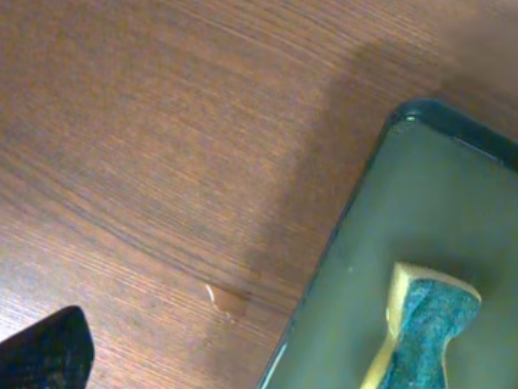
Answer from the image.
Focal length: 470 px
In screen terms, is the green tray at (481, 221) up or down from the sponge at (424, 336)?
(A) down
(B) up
B
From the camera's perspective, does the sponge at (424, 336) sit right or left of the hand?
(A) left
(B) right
B
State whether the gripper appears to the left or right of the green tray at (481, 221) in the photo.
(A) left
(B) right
A
